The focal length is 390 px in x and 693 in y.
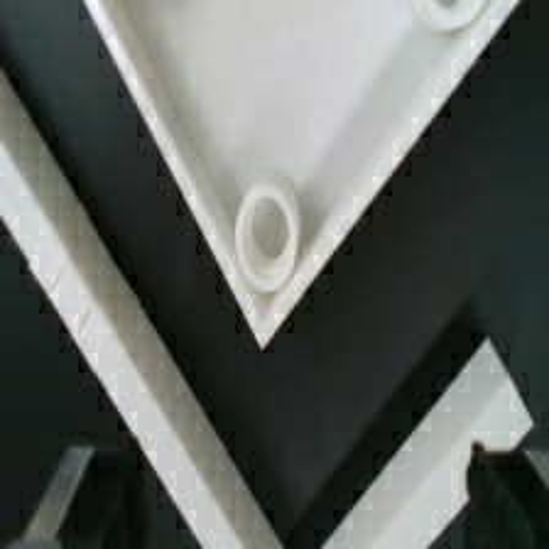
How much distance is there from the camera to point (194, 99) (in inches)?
8.76

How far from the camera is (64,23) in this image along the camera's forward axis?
22.6 cm

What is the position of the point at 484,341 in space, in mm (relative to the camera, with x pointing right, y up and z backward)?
(121, -24, -228)

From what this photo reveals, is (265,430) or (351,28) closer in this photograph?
(351,28)

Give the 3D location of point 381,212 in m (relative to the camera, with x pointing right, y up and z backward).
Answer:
(0.059, 0.019, -0.222)

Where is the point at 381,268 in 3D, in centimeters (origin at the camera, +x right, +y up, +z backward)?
(6.0, 0.1, -22.8)

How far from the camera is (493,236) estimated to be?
21.7cm

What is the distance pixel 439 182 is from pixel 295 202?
0.264 feet

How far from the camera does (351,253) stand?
0.750 feet

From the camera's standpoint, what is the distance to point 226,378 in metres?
0.253

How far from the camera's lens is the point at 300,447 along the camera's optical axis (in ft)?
0.836

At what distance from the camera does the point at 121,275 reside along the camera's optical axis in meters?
0.248

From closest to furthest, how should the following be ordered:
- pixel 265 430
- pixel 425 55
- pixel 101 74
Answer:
pixel 425 55
pixel 101 74
pixel 265 430

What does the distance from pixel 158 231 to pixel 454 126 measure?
176mm

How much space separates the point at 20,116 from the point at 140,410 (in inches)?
4.83

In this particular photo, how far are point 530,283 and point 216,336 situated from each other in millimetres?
185

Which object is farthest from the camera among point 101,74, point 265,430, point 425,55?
point 265,430

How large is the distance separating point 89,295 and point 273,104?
122mm

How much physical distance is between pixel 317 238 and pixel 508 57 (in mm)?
112

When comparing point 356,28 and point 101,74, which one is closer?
point 356,28

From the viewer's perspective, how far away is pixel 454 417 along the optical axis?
8.71 inches

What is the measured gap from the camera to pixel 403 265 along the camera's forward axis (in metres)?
0.226

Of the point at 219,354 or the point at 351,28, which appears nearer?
the point at 351,28
